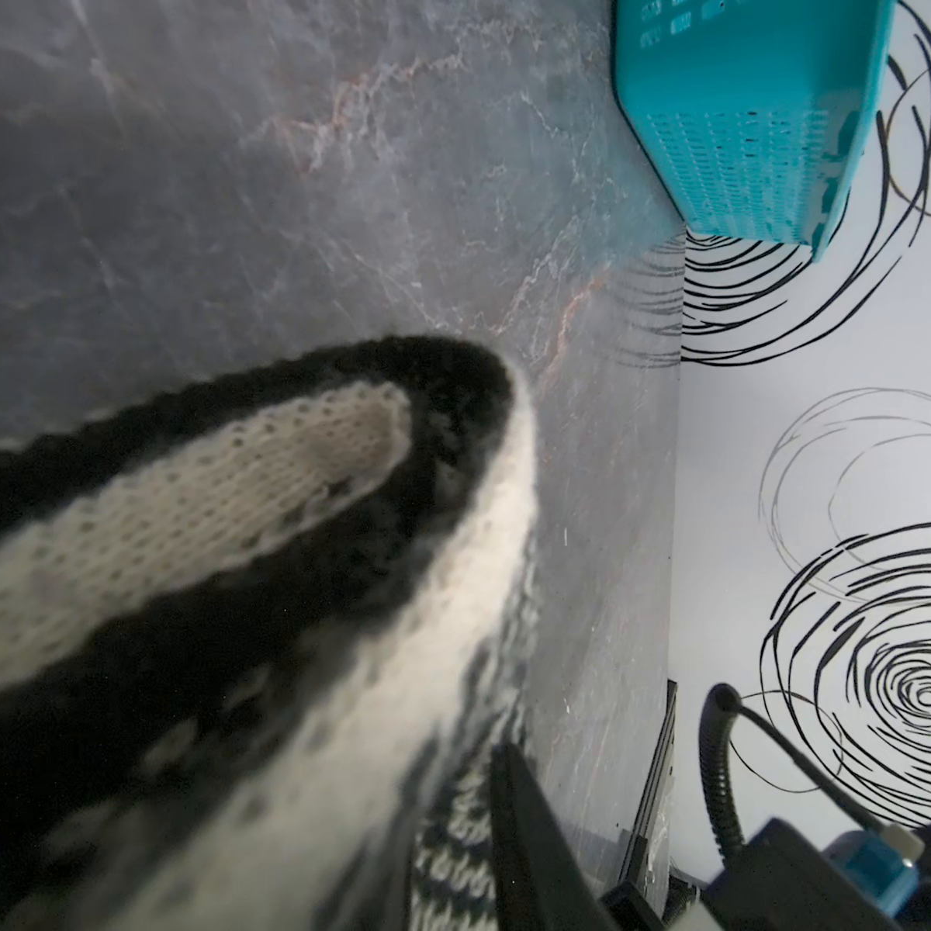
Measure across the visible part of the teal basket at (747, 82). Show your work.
Actual size ≈ 10.2 cm
Edges: (635, 130), (871, 130)
Size in pixels = 871 - 635 = 236 px
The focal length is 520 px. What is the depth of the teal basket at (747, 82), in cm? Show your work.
Depth = focal length × actual size / size in pixels = 520 × 10.2 / 236 = 22.5 cm
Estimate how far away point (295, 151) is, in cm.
9.5
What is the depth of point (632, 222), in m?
0.305
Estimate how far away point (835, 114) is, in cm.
21.0
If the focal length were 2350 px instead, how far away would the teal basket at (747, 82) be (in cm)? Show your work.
Depth = focal length × actual size / size in pixels = 2350 × 10.2 / 236 = 101.6 cm
